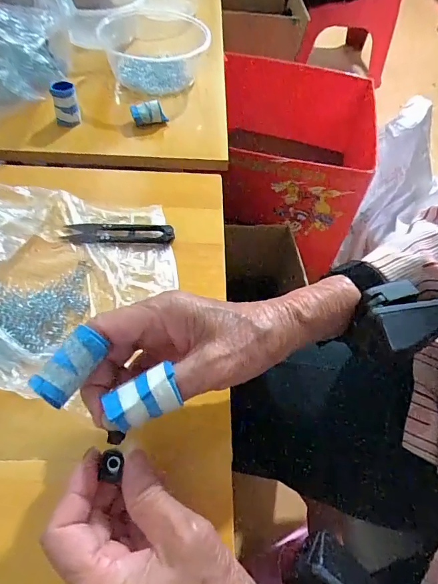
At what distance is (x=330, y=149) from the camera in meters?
1.076

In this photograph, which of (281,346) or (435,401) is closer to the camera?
(281,346)

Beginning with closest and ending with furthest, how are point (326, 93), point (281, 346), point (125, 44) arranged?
point (281, 346) → point (125, 44) → point (326, 93)

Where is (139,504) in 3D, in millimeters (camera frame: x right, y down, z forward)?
(-41, 110, 206)

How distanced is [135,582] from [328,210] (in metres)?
0.723

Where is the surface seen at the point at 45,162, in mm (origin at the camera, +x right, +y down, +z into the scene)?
(-194, -145, 443)

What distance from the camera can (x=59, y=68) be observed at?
511mm

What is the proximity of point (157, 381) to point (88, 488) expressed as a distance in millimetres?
64

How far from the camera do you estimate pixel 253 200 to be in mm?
780

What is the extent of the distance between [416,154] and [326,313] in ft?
2.544

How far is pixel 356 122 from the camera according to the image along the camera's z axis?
1.021 m

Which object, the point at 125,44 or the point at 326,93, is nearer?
the point at 125,44

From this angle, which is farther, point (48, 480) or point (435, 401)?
point (435, 401)

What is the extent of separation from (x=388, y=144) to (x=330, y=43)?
3.680ft

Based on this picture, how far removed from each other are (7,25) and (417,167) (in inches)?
32.12

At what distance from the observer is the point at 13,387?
25.9 centimetres

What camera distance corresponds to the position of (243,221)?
81.8 cm

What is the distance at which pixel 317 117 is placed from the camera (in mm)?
1003

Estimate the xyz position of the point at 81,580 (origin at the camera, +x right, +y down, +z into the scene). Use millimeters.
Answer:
(-60, 126, 173)

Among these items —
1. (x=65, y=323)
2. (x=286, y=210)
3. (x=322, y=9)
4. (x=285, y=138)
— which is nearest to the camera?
(x=65, y=323)

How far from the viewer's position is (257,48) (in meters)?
1.236

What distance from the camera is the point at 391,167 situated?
2.819 feet

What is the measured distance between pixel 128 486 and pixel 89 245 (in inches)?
8.73
